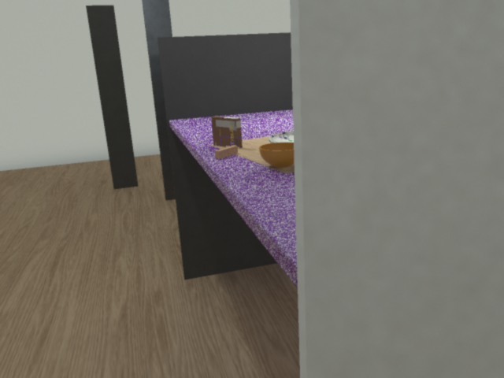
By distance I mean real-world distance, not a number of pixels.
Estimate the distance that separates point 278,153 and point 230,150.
22.3 cm
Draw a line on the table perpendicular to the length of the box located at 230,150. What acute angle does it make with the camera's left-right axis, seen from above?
36°
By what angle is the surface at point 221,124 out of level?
90°
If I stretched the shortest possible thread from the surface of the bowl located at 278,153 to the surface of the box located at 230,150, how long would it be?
13.4 cm
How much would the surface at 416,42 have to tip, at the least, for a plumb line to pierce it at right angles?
90°
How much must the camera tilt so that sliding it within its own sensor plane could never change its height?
74°
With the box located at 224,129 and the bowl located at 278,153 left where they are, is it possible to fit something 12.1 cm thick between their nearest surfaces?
yes
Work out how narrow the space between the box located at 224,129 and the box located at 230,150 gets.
5.6 cm
